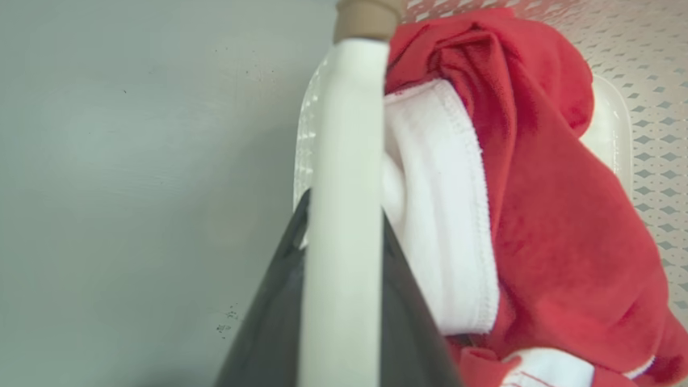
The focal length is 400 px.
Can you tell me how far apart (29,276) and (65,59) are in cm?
16.8

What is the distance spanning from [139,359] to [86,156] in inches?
6.69

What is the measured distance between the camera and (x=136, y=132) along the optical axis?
31.2 cm

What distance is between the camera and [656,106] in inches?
9.49

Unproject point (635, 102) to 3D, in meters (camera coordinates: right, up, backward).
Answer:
(0.188, 0.059, -0.251)

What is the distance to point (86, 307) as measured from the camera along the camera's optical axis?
30.2cm

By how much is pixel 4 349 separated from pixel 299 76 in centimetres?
31.6

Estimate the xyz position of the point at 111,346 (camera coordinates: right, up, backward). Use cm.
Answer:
(-18.7, -12.4, -31.0)

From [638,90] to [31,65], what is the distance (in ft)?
1.395

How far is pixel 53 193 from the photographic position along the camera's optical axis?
291mm

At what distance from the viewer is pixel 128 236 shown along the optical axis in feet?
1.023

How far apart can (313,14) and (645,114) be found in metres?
0.264

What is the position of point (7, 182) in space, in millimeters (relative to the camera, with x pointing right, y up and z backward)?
(-250, 8, -280)

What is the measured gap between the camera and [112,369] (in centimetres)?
31.1

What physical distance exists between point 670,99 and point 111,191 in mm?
394

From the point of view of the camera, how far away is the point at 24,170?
28.4cm

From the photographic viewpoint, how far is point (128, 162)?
1.021 ft

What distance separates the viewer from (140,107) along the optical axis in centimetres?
31.2
